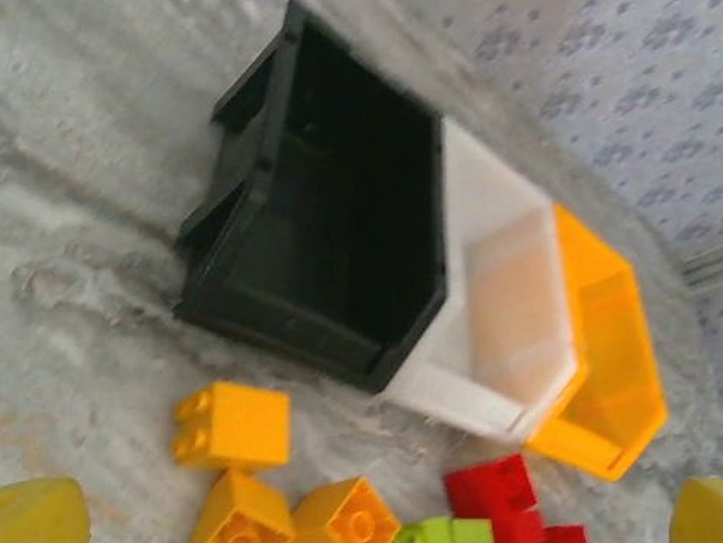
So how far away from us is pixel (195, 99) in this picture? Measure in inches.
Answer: 13.9 in
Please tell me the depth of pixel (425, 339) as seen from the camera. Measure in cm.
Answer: 31.1 cm
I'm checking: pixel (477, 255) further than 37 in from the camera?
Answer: No
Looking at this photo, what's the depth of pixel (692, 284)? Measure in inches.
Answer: 36.5 in
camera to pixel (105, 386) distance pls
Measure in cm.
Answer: 25.1 cm
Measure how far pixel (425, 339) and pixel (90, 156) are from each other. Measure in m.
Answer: 0.192 m
